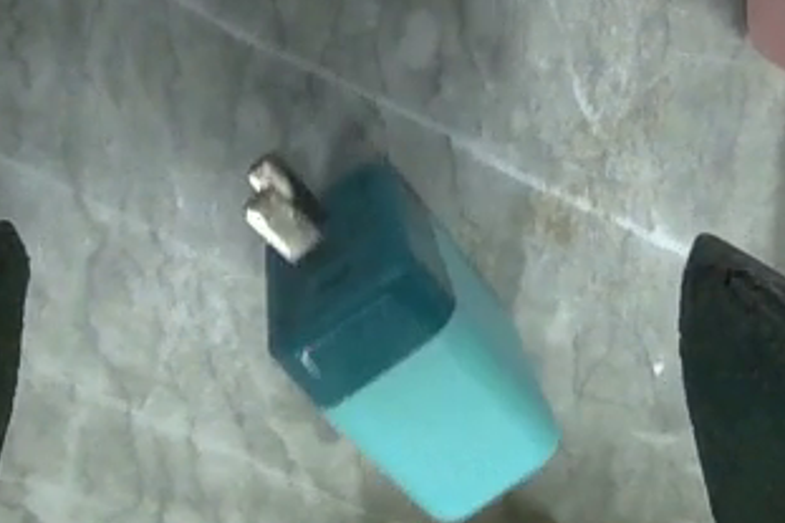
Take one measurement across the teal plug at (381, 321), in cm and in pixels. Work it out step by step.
Real size ≈ 6.8 cm
Endpoints: (256, 165), (514, 485)
Apparent size = √((514 − 256)² + (485 − 165)²) = 411 px
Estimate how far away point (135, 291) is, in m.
0.196
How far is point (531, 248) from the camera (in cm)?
20.3
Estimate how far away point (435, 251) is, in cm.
17.5
